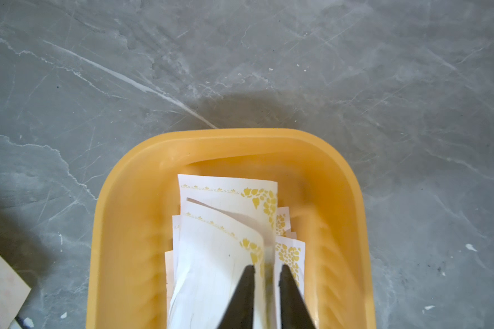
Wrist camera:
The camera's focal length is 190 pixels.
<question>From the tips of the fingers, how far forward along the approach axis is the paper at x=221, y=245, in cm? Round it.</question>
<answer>3</answer>
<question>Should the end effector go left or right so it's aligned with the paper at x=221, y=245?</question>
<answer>left</answer>
